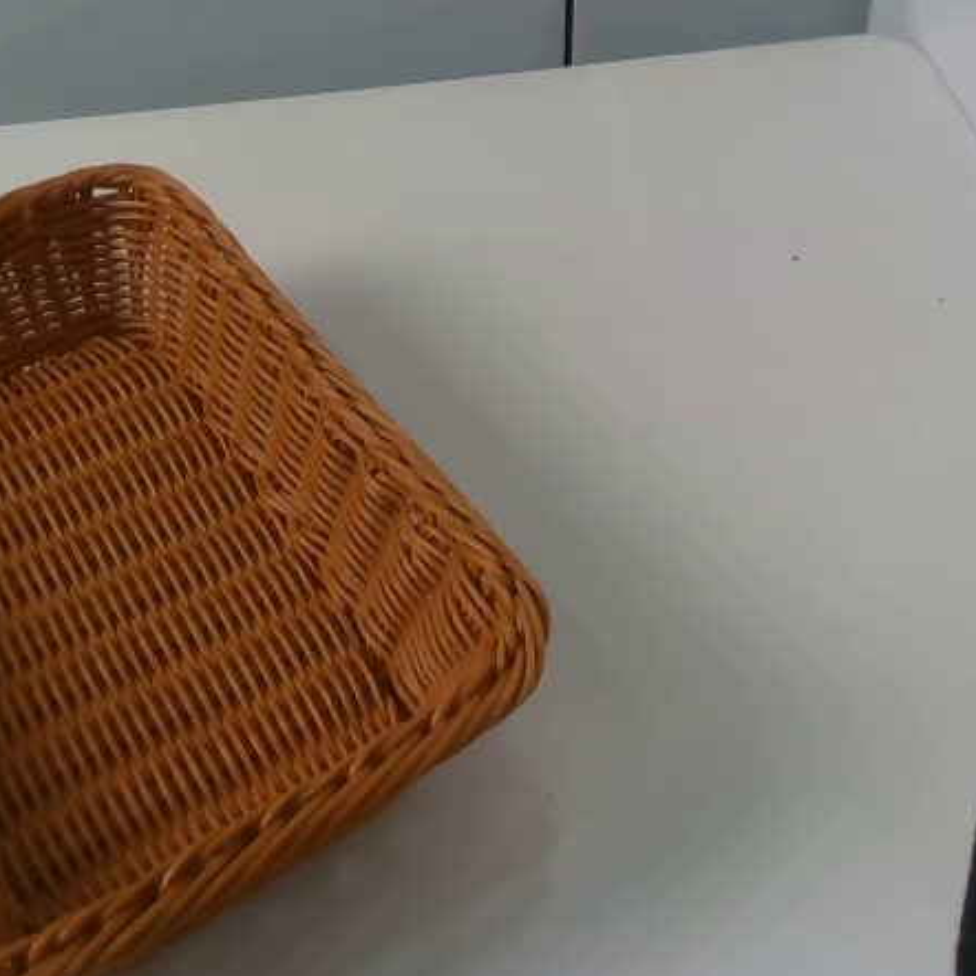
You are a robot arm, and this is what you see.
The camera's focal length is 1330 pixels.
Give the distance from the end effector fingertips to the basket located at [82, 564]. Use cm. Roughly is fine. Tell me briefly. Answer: My estimate: 37 cm.
